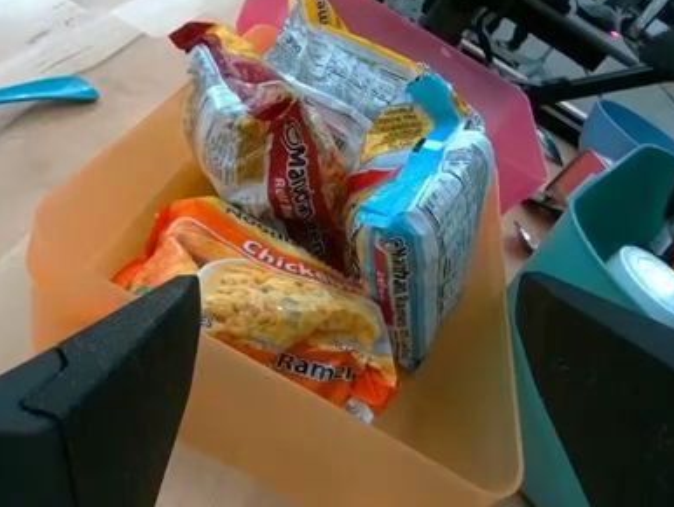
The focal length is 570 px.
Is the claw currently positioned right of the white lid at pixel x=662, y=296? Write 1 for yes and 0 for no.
0

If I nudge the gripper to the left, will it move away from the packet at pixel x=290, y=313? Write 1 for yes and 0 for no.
0

